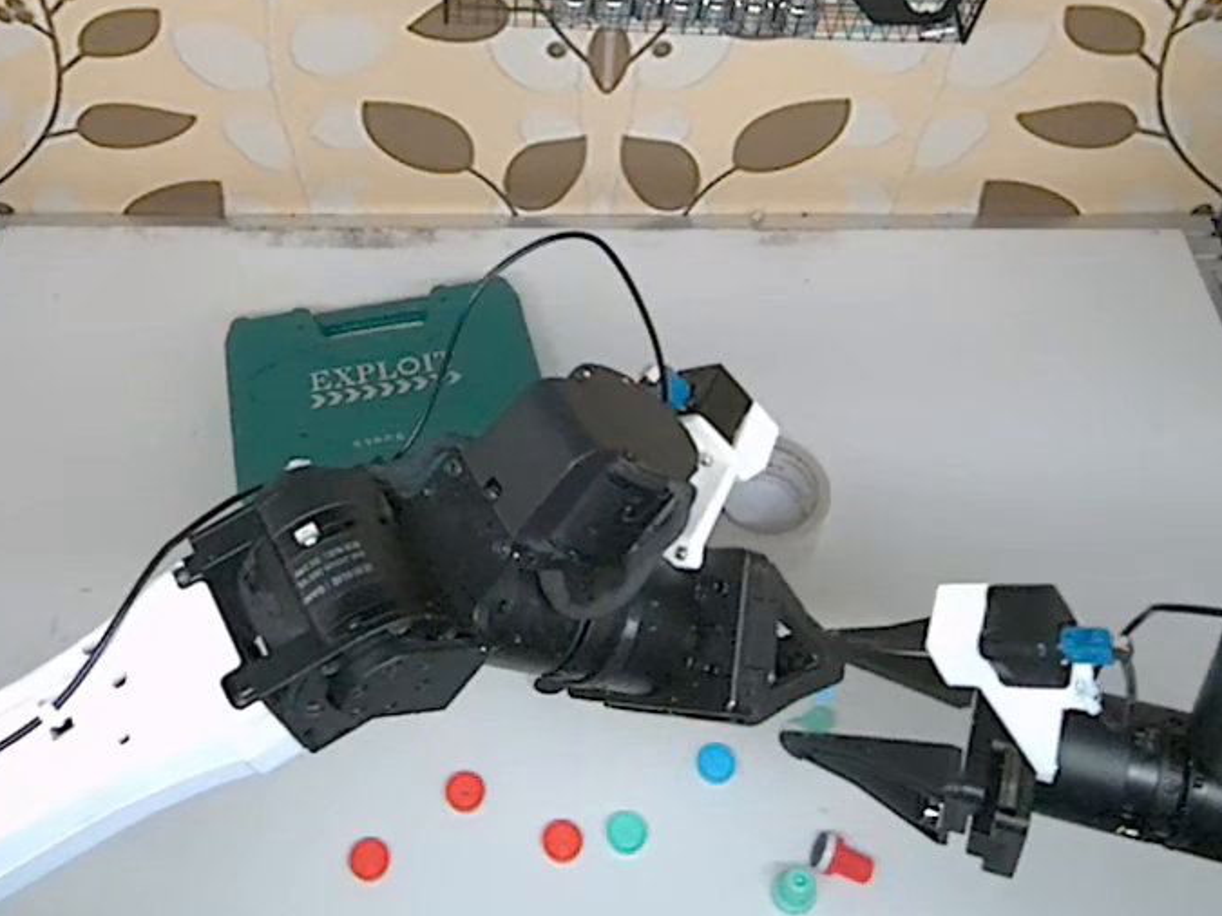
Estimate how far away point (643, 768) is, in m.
0.909
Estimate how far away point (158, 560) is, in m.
0.438
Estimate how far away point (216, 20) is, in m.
1.092
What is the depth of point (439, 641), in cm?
44.2
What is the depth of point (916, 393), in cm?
110.6
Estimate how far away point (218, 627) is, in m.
0.426
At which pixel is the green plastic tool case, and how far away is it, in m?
(335, 373), 1.061 m
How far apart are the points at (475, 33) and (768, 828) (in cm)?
66.0
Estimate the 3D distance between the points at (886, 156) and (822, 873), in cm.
63.8
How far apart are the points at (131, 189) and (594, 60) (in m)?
0.452
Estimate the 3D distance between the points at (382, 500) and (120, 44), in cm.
76.0
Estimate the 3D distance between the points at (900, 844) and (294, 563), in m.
0.607
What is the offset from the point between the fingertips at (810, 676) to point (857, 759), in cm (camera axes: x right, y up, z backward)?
1.5, -3.0, 2.7
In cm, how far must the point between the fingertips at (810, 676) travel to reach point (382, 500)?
24.1
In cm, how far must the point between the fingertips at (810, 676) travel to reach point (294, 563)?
27.9
